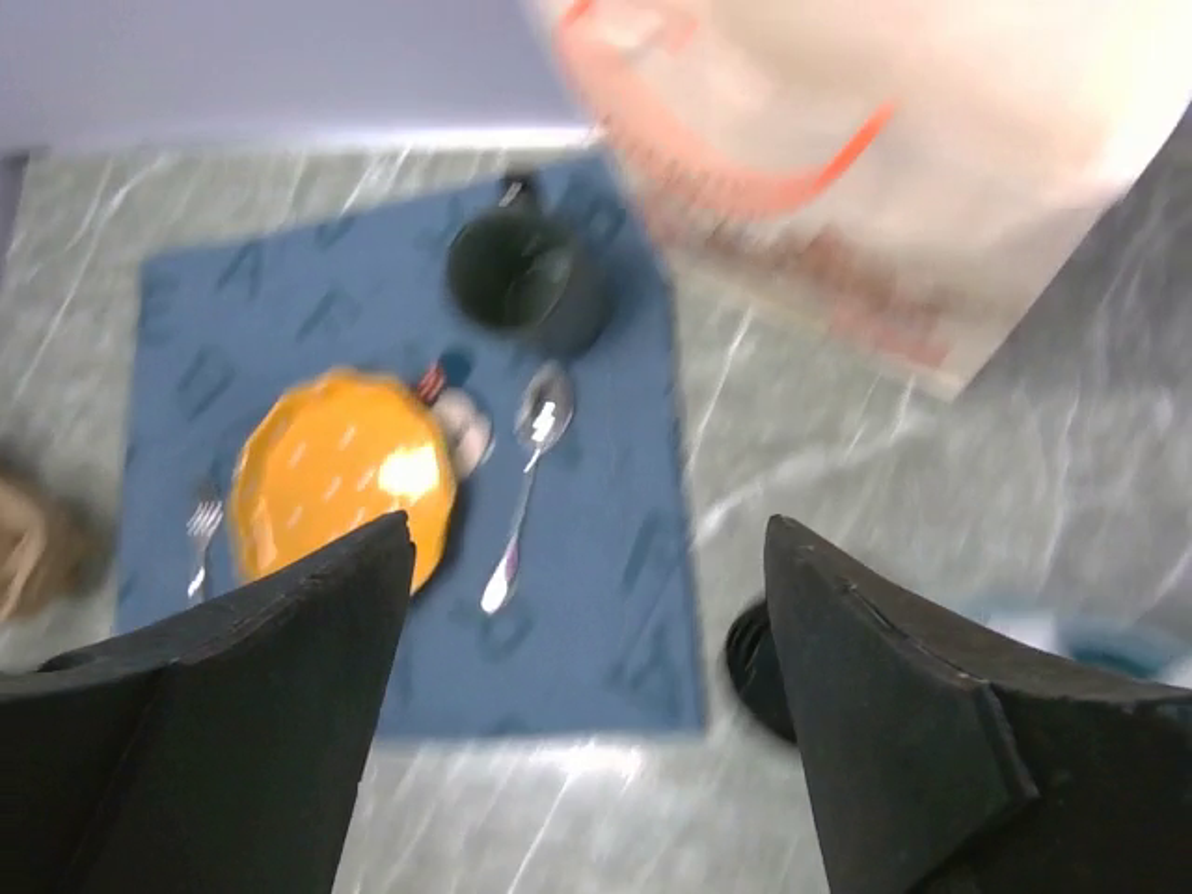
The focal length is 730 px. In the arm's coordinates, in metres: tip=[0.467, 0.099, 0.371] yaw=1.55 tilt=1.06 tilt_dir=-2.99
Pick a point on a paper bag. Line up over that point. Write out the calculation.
Paper bag: pixel (887, 168)
Spot straight below the gripper: (761, 552)
Gap right in the image ~ 0.070 m
Gap up in the image ~ 0.121 m
Image right, in the arm's axes = (cos(yaw), sin(yaw)) = (cos(1.55), sin(1.55)) = (0.021, 1.000)
Image up, in the arm's axes = (-sin(yaw), cos(yaw)) = (-1.000, 0.021)
Move = gap right * image right + gap up * image up = 0.070 * (0.021, 1.000) + 0.121 * (-1.000, 0.021) = (-0.120, 0.073) m
New position = tip + move = (0.467, 0.099) + (-0.120, 0.073) = (0.347, 0.172) m
Distance to move = sqrt((-0.120)**2 + 0.073**2) = 0.140 m
Lined up before moving (within 0.02 m)? 0.140 >= 0.02, so no
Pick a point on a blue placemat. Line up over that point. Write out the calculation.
Blue placemat: pixel (593, 647)
Spot straight below the gripper: (761, 552)
Gap right in the image ~ -0.115 m
Gap up in the image ~ -0.065 m
Image right, in the arm's axes = (cos(yaw), sin(yaw)) = (cos(1.55), sin(1.55)) = (0.021, 1.000)
Image up, in the arm's axes = (-sin(yaw), cos(yaw)) = (-1.000, 0.021)
Move = gap right * image right + gap up * image up = -0.115 * (0.021, 1.000) + (-0.065) * (-1.000, 0.021) = (0.063, -0.116) m
New position = tip + move = (0.467, 0.099) + (0.063, -0.116) = (0.530, -0.017) m
Distance to move = sqrt(0.063**2 + (-0.116)**2) = 0.132 m
Lined up before moving (within 0.02 m)? 0.132 >= 0.02, so no
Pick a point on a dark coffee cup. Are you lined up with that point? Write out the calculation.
Dark coffee cup: pixel (524, 278)
Spot straight below the gripper: (761, 552)
Gap right in the image ~ -0.159 m
Gap up in the image ~ 0.194 m
Image right, in the arm's axes = (cos(yaw), sin(yaw)) = (cos(1.55), sin(1.55)) = (0.021, 1.000)
Image up, in the arm's axes = (-sin(yaw), cos(yaw)) = (-1.000, 0.021)
Move = gap right * image right + gap up * image up = -0.159 * (0.021, 1.000) + 0.194 * (-1.000, 0.021) = (-0.197, -0.155) m
New position = tip + move = (0.467, 0.099) + (-0.197, -0.155) = (0.270, -0.056) m
Distance to move = sqrt((-0.197)**2 + (-0.155)**2) = 0.251 m
Lined up (within 0.02 m)? 0.251 >= 0.02, so no
